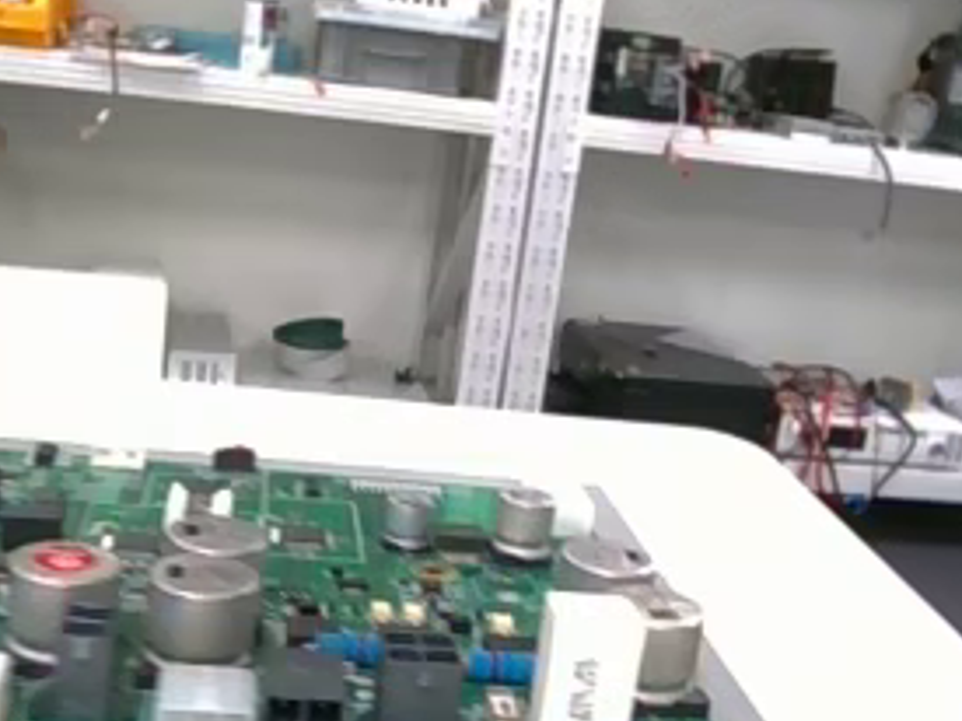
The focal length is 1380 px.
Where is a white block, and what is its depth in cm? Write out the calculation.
Position in the image: (585, 656)
Edge pixels: (535, 674), (635, 687)
Size in the image = √((635 - 535)² + (687 - 674)²) = 101 px
Real size ≈ 1.7 cm
Distance from the camera = focal length × real size / size in the image = 1380 × 1.7 / 101 = 23.2 cm
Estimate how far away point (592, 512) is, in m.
0.342
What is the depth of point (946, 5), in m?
3.274
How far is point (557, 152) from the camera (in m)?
2.482
